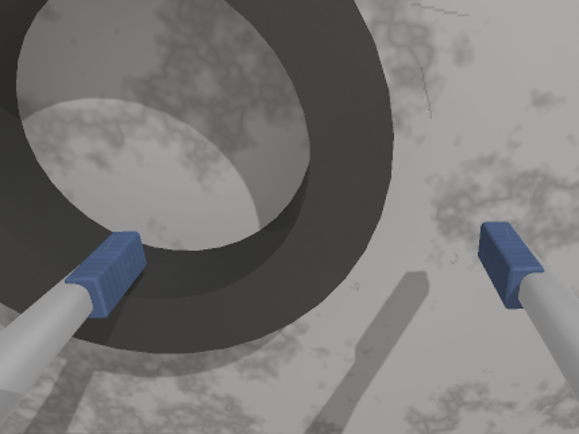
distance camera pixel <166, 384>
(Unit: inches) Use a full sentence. Pixel <166, 384> lies at roughly 6.6 in from the camera.
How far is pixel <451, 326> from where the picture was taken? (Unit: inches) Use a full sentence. The distance from the camera to pixel <451, 326> is 5.8 in.
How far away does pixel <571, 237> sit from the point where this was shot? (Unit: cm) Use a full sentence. In camera coordinates, pixel <571, 237> has a depth of 13.1 cm.
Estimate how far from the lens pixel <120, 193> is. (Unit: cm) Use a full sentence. Seen from the camera, pixel <120, 193> lies at a depth of 13.5 cm.
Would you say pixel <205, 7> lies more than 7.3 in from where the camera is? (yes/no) No.
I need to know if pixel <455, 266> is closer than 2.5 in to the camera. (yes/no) No.
